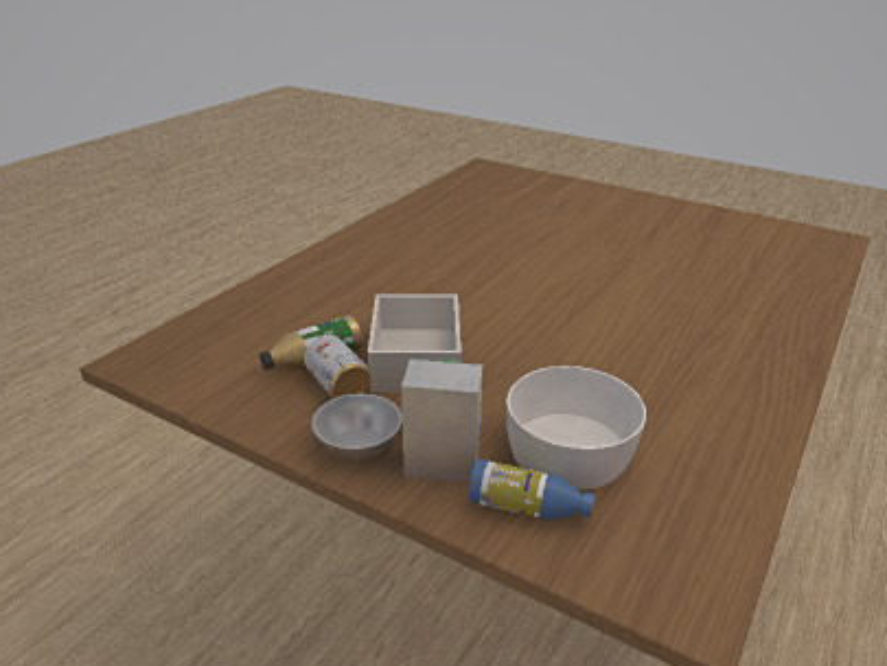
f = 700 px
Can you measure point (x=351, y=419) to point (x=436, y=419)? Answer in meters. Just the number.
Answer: 0.202
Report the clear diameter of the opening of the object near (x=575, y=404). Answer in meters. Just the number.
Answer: 0.191
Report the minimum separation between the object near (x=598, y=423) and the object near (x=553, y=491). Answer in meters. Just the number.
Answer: 0.015
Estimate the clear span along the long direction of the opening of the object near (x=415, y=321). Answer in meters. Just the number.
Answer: 0.184
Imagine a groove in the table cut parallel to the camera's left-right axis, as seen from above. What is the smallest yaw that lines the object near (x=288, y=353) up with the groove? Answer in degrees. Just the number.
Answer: 34
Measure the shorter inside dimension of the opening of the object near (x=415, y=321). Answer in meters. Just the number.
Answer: 0.137
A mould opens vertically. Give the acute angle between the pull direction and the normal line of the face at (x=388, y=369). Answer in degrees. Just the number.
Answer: 90
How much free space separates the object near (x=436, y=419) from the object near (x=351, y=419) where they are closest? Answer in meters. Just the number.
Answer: 0.014
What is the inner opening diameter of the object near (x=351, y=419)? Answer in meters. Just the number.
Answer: 0.124
